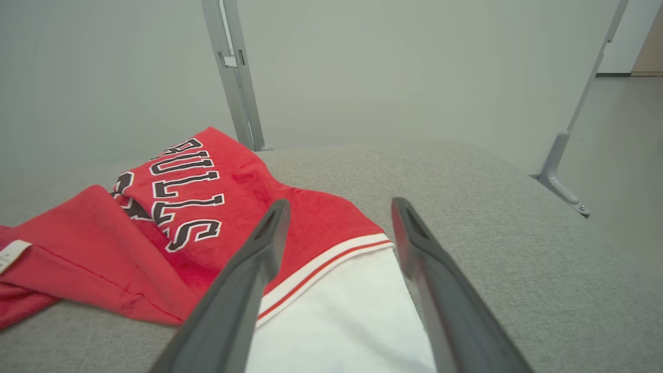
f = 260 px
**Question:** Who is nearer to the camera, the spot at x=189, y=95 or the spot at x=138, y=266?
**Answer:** The spot at x=138, y=266.

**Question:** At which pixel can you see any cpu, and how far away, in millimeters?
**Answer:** I can't spot any cpu.

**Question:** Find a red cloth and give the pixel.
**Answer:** x=320, y=223

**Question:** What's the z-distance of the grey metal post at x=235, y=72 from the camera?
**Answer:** 655mm.

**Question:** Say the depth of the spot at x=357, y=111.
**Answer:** 735mm.

